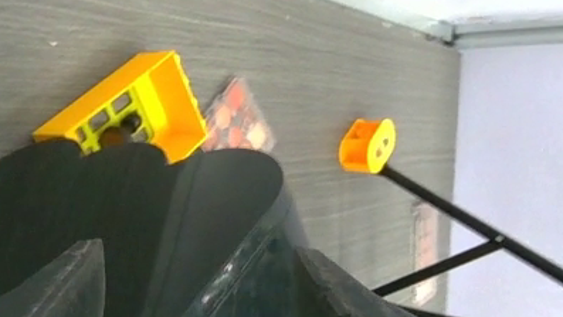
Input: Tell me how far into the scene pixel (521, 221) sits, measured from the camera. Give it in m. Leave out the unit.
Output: 0.879
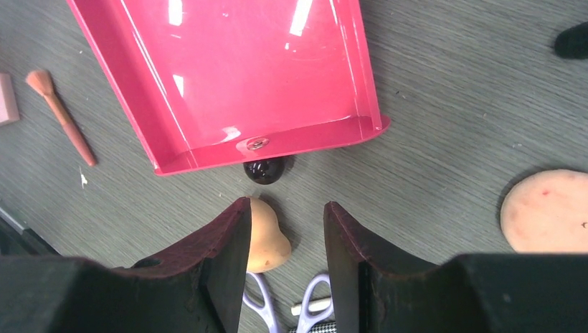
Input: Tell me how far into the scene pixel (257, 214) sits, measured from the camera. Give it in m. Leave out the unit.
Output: 0.224
